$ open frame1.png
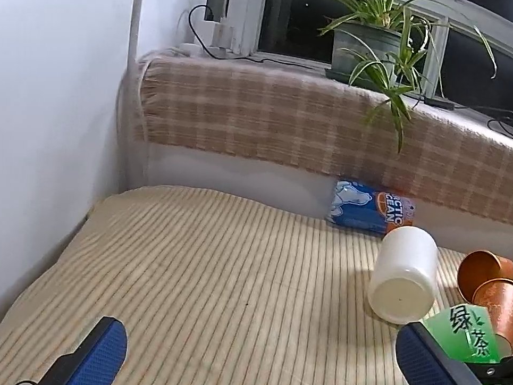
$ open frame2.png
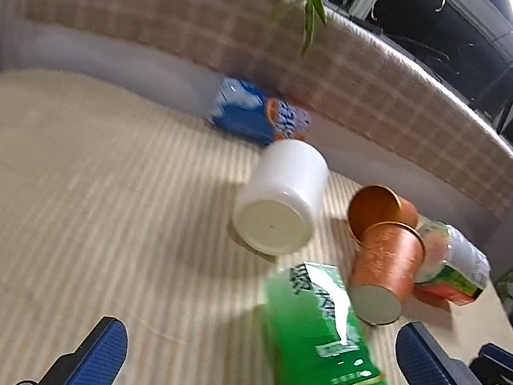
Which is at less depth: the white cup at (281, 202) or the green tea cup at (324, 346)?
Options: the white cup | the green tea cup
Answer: the green tea cup
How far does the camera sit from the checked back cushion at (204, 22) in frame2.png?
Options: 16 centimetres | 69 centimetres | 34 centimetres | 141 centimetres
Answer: 34 centimetres
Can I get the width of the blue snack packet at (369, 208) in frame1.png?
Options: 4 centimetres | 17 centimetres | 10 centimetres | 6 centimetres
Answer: 6 centimetres
